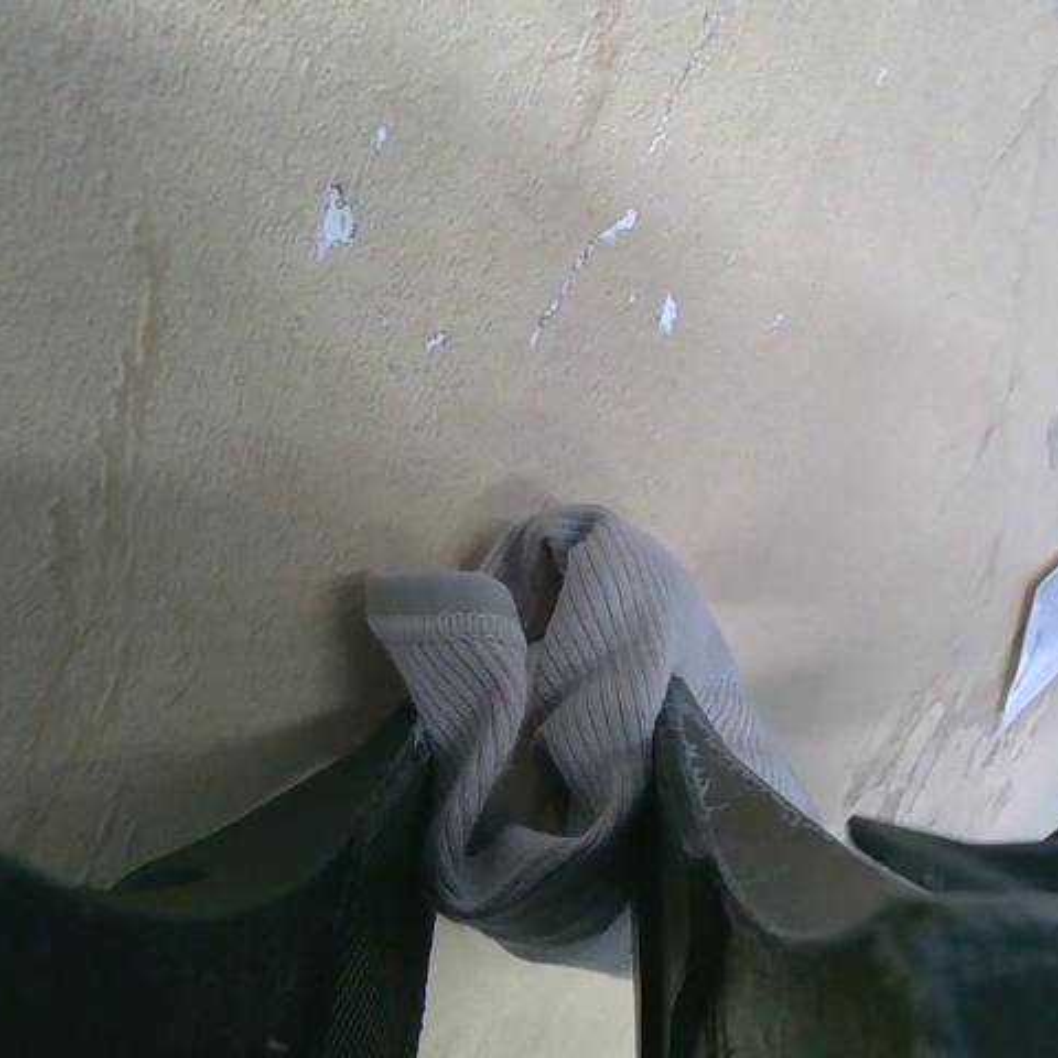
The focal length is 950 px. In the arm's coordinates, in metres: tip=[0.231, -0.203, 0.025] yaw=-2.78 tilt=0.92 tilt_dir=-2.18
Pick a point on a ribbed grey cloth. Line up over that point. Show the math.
Ribbed grey cloth: at (536, 715)
Going straight down, the gripper lands at: (537, 686)
Error right in the image ≈ -0.010 m
Error up in the image ≈ 0.003 m
Image right, in the arm's axes = (cos(yaw), sin(yaw)) = (cos(-2.78), sin(-2.78)) = (-0.935, -0.354)
Image up, in the arm's axes = (-sin(yaw), cos(yaw)) = (0.354, -0.935)
Move = error right × image right + error up × image up = -0.010 × (-0.935, -0.354) + 0.003 × (0.354, -0.935) = (0.010, 0.001) m
Target = tip + move = (0.231, -0.203) + (0.010, 0.001) = (0.241, -0.202) m
Length of the move = √(0.010² + 0.001²) = 0.010 m
Lined up before moving (within 0.02 m)? 0.010 < 0.02, so yes
